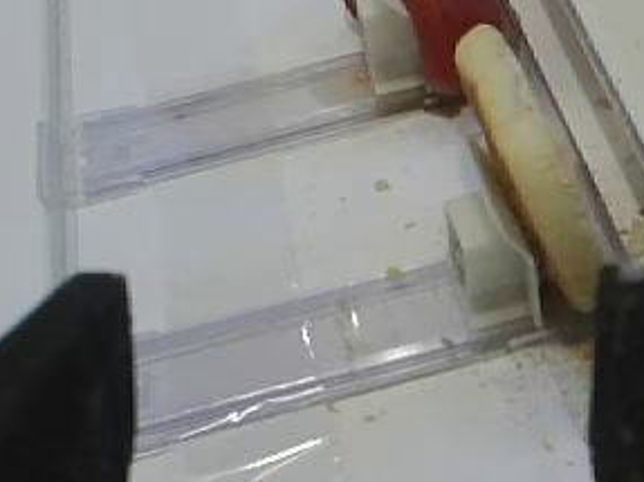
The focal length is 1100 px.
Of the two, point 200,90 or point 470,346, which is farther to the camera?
point 200,90

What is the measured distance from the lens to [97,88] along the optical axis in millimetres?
431

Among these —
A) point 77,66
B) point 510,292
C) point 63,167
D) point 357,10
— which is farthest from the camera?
point 77,66

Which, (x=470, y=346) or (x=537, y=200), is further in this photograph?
(x=470, y=346)

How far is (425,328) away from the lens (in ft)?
1.13

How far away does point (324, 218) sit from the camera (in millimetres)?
375

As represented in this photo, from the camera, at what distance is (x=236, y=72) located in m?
0.42

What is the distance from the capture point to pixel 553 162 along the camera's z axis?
0.27 meters

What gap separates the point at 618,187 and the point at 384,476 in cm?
12.2

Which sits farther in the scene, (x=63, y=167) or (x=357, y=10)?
(x=63, y=167)

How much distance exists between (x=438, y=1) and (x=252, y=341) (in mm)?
125

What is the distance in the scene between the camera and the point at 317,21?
43.2 cm

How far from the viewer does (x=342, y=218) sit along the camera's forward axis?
1.227ft

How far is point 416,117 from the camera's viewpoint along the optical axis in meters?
0.39

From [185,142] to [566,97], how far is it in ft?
0.46

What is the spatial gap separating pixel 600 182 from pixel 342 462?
0.410 feet

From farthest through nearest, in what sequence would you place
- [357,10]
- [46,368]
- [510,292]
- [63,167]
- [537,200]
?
1. [63,167]
2. [357,10]
3. [510,292]
4. [537,200]
5. [46,368]

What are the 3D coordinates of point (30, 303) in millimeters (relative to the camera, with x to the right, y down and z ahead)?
(-97, 20, 376)

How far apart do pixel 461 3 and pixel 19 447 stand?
28.9cm

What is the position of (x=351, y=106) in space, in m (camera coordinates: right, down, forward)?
(0.011, -0.049, 0.402)

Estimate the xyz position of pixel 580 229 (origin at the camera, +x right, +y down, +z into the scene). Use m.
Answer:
(0.064, -0.003, 0.271)

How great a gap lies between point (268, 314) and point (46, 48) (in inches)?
6.67

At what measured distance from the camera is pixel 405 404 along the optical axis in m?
0.33
